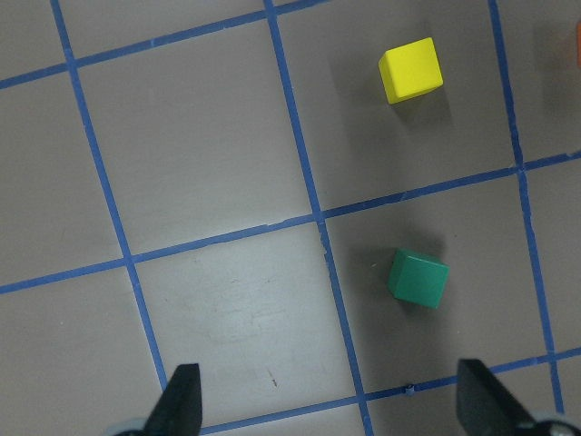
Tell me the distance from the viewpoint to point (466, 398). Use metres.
0.137 m
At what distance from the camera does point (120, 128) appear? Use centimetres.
49.5 cm
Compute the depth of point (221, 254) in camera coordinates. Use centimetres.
51.2 cm
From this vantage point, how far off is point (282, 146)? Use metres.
0.494 m
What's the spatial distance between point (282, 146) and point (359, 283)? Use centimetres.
19.0 cm
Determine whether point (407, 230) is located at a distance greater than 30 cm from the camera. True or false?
true
